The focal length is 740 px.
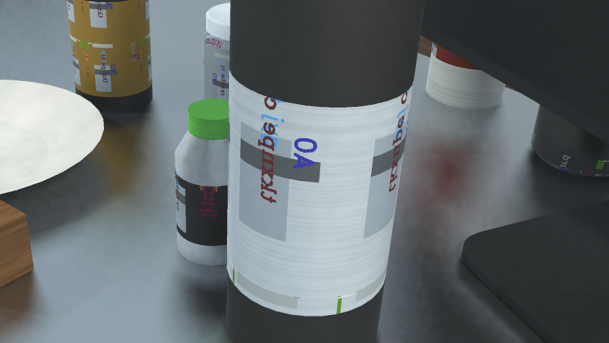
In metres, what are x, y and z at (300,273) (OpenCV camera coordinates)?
(-0.002, 0.049, 0.359)

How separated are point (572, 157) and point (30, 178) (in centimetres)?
41.7

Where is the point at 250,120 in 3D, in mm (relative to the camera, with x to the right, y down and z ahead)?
(-24, -23, 333)

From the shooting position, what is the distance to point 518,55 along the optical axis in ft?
1.707

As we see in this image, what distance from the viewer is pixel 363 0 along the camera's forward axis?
11.59 inches

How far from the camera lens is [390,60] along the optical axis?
315 mm

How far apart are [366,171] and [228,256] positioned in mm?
100

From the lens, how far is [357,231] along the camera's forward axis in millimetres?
353

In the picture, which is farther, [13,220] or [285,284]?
[13,220]

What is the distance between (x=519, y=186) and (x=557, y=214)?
58 millimetres

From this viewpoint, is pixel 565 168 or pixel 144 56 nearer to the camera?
pixel 565 168

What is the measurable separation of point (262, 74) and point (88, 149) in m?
0.264

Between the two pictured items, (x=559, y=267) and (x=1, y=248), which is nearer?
(x=1, y=248)

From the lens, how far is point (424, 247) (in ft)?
1.643

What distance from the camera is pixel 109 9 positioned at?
0.607 metres

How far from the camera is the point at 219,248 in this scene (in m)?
0.464

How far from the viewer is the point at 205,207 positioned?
447mm

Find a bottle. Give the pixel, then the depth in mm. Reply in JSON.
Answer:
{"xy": [203, 184], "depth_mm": 440}
